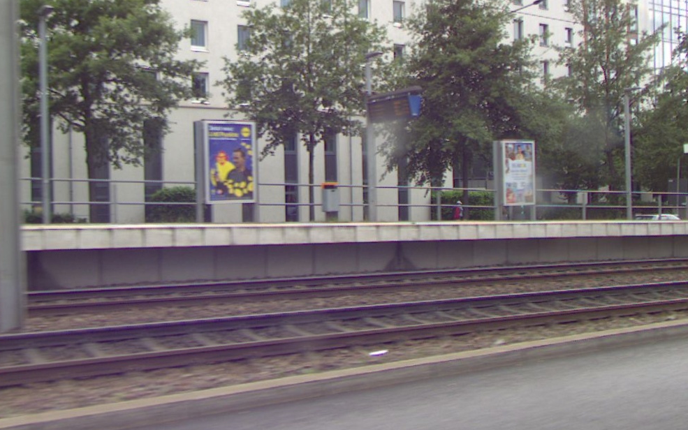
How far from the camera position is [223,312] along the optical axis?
8.81 metres

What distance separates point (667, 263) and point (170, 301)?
12810 mm

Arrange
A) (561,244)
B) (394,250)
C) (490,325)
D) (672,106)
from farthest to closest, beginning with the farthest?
(672,106), (561,244), (394,250), (490,325)

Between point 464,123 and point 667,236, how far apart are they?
431 inches

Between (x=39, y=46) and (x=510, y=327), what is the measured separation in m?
10.5

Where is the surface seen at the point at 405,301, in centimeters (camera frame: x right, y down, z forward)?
(88, 122, 1041)

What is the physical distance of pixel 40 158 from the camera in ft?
44.2

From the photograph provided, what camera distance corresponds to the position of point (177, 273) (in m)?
13.4

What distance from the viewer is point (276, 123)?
95.2 feet

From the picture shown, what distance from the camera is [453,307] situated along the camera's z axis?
34.6 ft

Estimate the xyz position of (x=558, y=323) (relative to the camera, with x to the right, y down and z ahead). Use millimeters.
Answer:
(2395, 1181, 8252)

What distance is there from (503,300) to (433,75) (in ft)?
77.9

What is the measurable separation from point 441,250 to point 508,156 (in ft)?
17.0

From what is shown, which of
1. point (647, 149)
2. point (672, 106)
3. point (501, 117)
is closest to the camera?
point (501, 117)

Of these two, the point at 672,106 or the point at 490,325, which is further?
the point at 672,106

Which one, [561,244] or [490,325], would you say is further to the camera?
[561,244]

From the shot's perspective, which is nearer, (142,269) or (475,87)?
(142,269)

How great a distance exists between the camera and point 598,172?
48.7 metres

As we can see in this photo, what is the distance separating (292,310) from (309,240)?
6023 mm

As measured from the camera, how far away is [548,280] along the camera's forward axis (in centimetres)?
1423

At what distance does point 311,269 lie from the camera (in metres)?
15.1

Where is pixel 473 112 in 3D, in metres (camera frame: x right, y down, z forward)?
(5.97, -4.63, 33.12)

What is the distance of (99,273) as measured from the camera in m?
12.5
